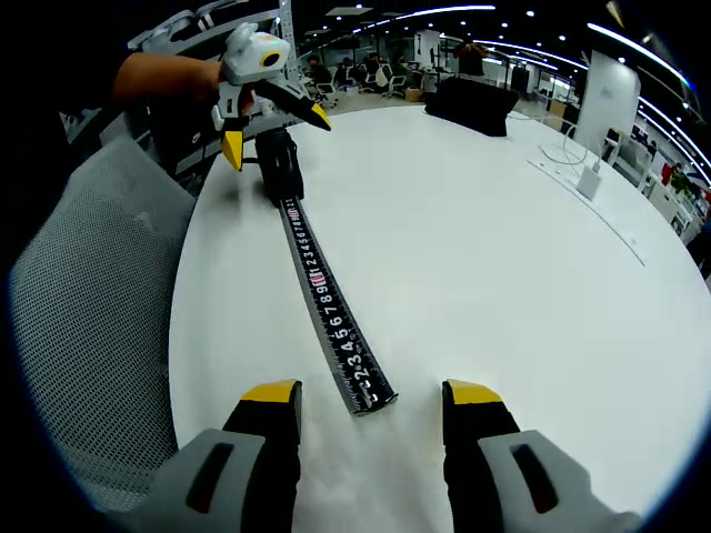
I need to know if the point at (366, 120) is closer than 30 in to the camera. Yes
Distance, the point at (503, 232) to the point at (256, 198)? I need it in inches. Number only. 12.1
How much distance separates the camera from the point at (304, 429)? I need it in inches. Number only. 4.6
Is the point at (503, 232) at less than 5.7 in from the camera? No
Need the farther of the point at (256, 198) and the point at (253, 379) from the camera. point at (256, 198)
Tell me how far into the scene the point at (350, 148) sits, measured from the camera. I need it in inches. Number only. 14.4
What is the true 3D distance from the point at (253, 379) to the point at (404, 403)? I need it in inches. Number only. 4.0
Find out if the point at (404, 403) is farther than 4 in from the camera Yes
